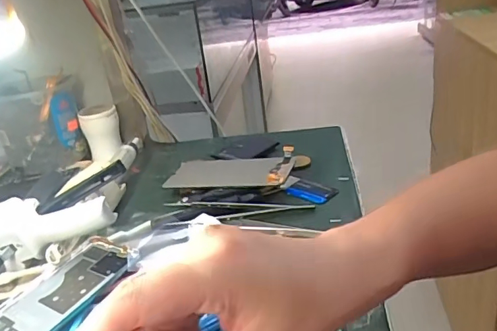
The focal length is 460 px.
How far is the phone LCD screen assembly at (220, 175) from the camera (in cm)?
56.2
